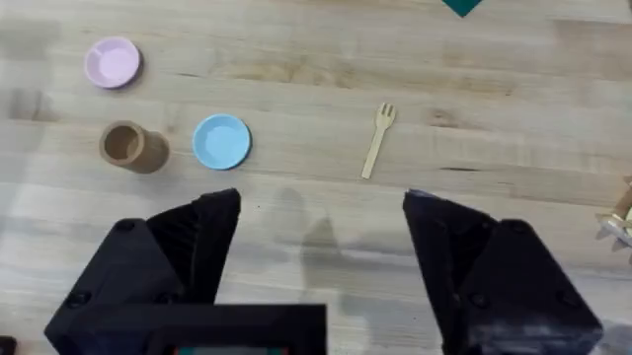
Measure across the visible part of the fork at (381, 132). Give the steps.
Real size: about 10.5 cm
Opposite edges: (371, 176), (388, 104)
Size in the image = sqrt((388 - 371)^2 + (176 - 104)^2) = 74 px
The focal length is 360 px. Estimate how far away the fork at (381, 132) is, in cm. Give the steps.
Distance from the camera = focal length * real size / size in the image = 360 * 10.5 / 74 = 51.1 cm
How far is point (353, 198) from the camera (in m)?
0.485
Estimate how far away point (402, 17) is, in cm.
53.3
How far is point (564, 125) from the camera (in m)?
0.497
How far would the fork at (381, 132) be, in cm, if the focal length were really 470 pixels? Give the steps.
Distance from the camera = focal length * real size / size in the image = 470 * 10.5 / 74 = 66.7 cm
